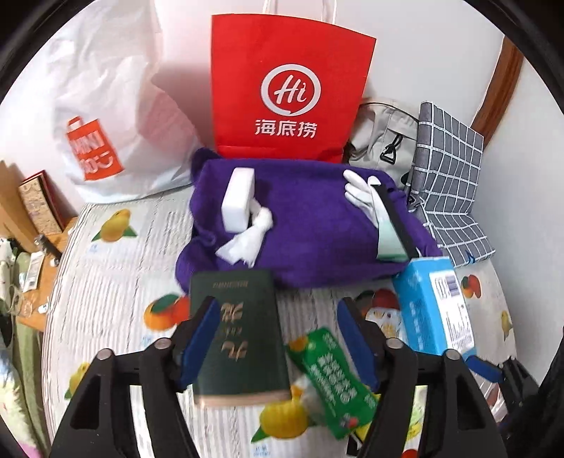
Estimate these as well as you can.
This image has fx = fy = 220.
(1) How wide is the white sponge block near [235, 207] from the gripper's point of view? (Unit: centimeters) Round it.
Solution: 3 cm, roughly.
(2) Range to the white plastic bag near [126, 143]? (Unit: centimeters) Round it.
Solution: 19 cm from the camera.
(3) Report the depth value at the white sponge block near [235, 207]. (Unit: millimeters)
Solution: Its depth is about 249 mm.
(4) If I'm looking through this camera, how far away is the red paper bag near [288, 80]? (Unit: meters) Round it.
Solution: 0.23 m.
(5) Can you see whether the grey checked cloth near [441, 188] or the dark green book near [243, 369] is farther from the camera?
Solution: Farther: the grey checked cloth
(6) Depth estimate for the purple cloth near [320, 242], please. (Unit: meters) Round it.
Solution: The camera is 0.29 m from the purple cloth near [320, 242].
